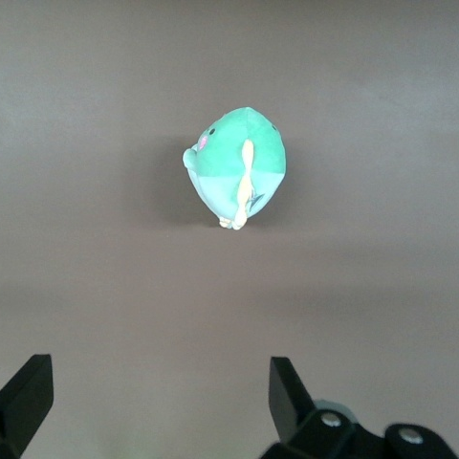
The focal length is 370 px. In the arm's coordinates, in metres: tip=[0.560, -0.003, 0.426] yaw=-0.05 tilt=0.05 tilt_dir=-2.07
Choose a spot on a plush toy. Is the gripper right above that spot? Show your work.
Plush toy: at (236, 163)
Where the gripper would land: (185, 225)
Offset right in the picture ≈ 0.060 m
Offset up in the picture ≈ 0.093 m
Picture right, in the arm's axes = (cos(yaw), sin(yaw)) = (cos(-0.05), sin(-0.05)) = (0.999, -0.050)
Picture up, in the arm's axes = (-sin(yaw), cos(yaw)) = (0.050, 0.999)
Move = offset right × picture right + offset up × picture up = 0.060 × (0.999, -0.050) + 0.093 × (0.050, 0.999) = (0.065, 0.090) m
Target = tip + move = (0.560, -0.003) + (0.065, 0.090) = (0.625, 0.087) m
Length of the move = √(0.065² + 0.090²) = 0.111 m
Lined up (within 0.02 m)? 0.111 ≥ 0.02, so no
